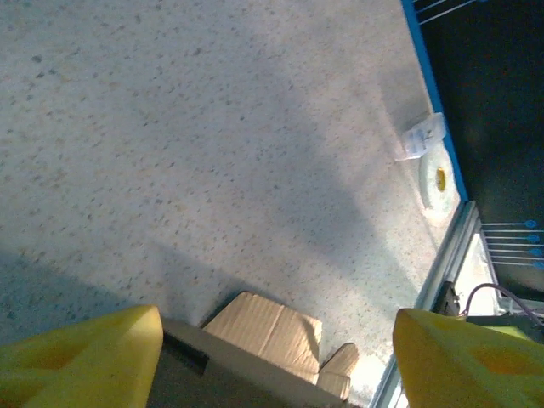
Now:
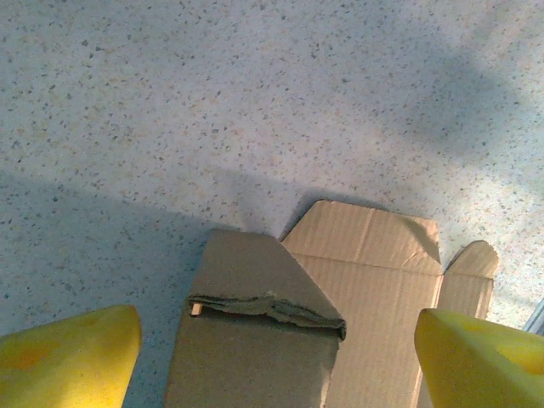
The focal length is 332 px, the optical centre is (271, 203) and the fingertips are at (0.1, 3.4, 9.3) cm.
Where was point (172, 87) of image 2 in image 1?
[126, 143]
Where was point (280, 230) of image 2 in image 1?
[199, 319]
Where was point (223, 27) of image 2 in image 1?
[192, 106]
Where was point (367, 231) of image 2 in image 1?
[274, 327]
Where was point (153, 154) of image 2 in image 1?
[82, 209]
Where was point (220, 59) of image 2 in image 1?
[182, 133]
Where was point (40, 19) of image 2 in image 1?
out of view
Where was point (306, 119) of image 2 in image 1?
[242, 212]
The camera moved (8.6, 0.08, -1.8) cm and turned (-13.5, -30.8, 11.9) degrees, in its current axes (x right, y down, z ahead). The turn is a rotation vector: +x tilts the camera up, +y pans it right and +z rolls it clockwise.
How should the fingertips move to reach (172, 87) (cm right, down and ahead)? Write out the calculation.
In image 1: (126, 143)
Lens distortion: small
Without the rotation = (126, 143) rotated by (13.5, 30.8, -11.9) degrees = (293, 78)
Shift in x = 293 - 172 = 121 px
Pixels from centre = 293 - 271 = 22 px
Depth = (focal length · move right - pixels from centre · move ahead) / shift = (332 · 8.6 - 22 · (-1.8)) / 121 = (2855.2 - (-39.6)) / 121 = 2894.8 / 121 = 23.9 cm
Right of the camera = (x - centre x) · depth / focal length = (172 - 271) · 23.9 / 332 = -7.1 cm
Down from the camera = (y - centre y) · depth / focal length = (87 - 203) · 23.9 / 332 = -8.4 cm
Offset = (right, down, depth) - fingertips = (-7.1, -8.4, 23.9) - (0.1, 3.4, 9.3) = (-7.2, -11.8, 14.6) cm
Between the fingers? no
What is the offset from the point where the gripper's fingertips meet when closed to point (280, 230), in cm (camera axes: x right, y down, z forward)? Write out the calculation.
In image 1: (199, 319)
Lens distortion: small
Without the rotation = (199, 319) rotated by (13.5, 30.8, -11.9) degrees = (399, 232)
Shift in x = 399 - 280 = 119 px
Pixels from centre = 399 - 271 = 128 px
Depth = (focal length · move right - pixels from centre · move ahead) / shift = (332 · 8.6 - 128 · (-1.8)) / 119 = (2855.2 - (-230.4)) / 119 = 3085.6 / 119 = 25.9 cm
Right of the camera = (x - centre x) · depth / focal length = (280 - 271) · 25.9 / 332 = 0.7 cm
Down from the camera = (y - centre y) · depth / focal length = (230 - 203) · 25.9 / 332 = 2.1 cm
Offset = (right, down, depth) - fingertips = (0.7, 2.1, 25.9) - (0.1, 3.4, 9.3) = (0.6, -1.3, 16.6) cm
Between the fingers? no
